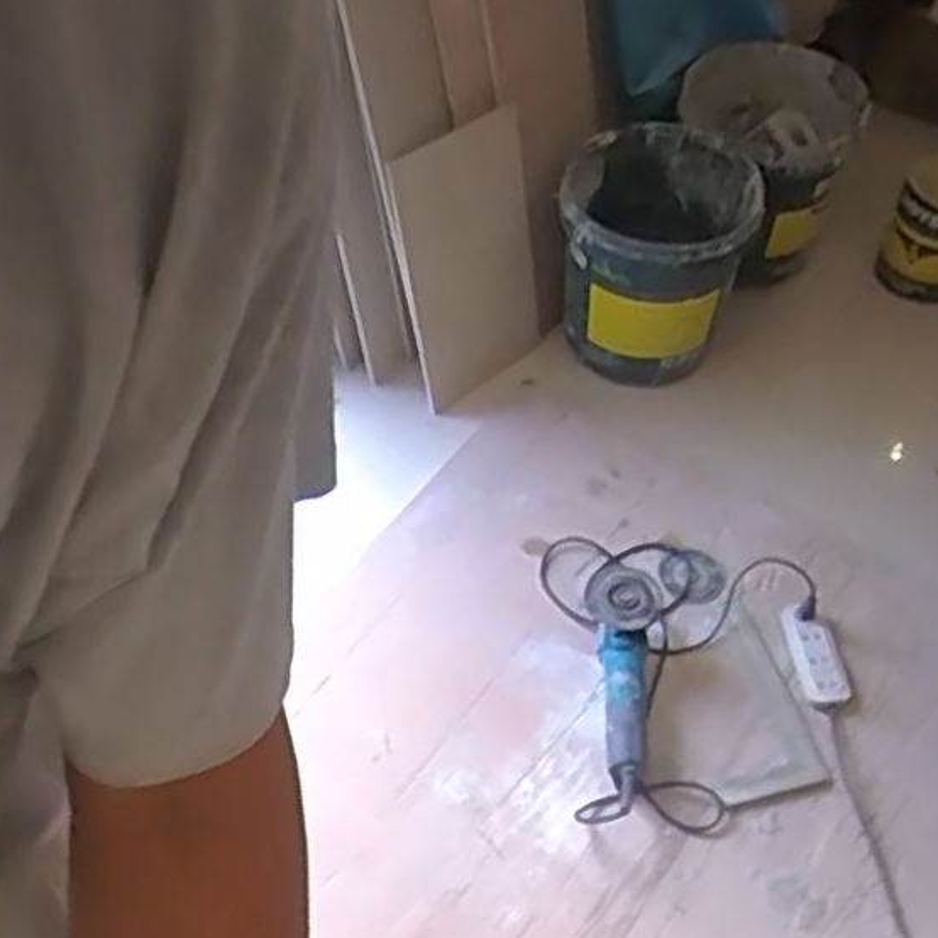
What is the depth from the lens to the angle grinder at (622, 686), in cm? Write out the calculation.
Opposite edges: (640, 570), (624, 812)
Real span across the line of sight: about 32.3 cm
Span in the image = sqrt((640 - 624)^2 + (812 - 570)^2) = 243 px
Focal length: about 1120 px
Depth = focal length * real span / span in the image = 1120 * 32.3 / 243 = 148.9 cm
